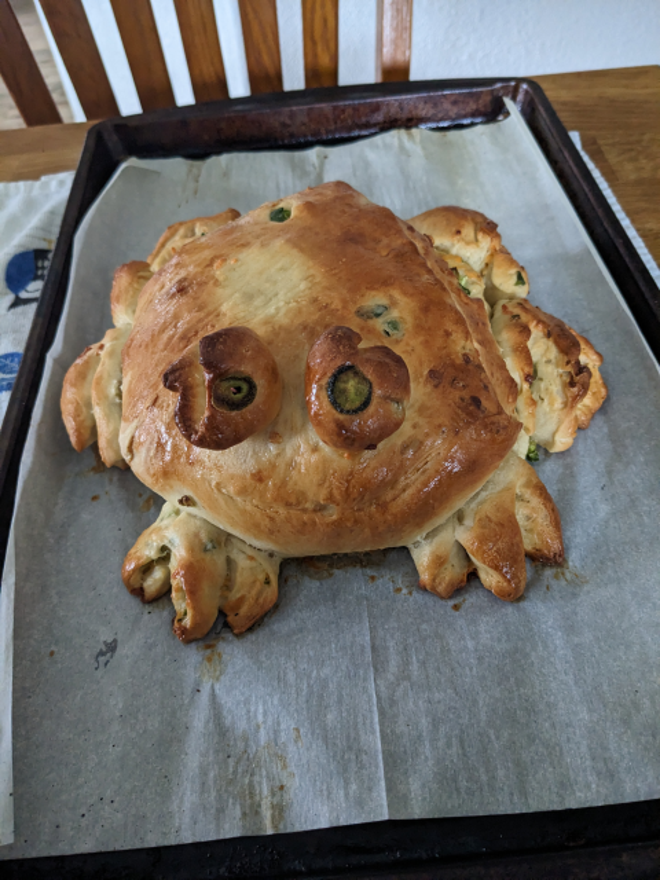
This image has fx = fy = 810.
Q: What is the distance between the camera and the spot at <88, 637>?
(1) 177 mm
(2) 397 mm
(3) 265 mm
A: 2
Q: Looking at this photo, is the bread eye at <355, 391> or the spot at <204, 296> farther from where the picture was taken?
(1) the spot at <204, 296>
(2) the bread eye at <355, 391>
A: 1
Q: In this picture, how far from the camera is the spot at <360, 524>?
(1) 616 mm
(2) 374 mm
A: 2
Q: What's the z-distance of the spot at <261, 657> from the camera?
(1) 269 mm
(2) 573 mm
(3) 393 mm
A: 3
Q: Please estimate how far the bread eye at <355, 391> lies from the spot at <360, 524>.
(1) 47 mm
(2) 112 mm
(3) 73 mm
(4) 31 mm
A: 3
